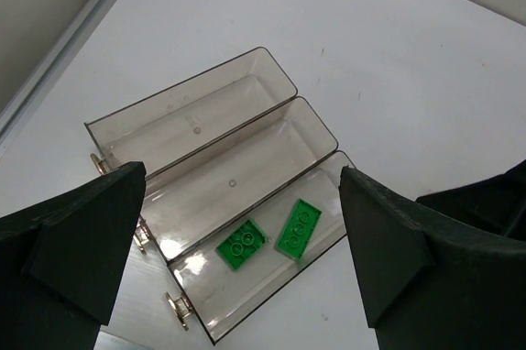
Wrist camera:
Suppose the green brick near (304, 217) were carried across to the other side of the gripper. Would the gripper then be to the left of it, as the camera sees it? no
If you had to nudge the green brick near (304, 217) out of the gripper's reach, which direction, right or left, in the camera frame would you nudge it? right
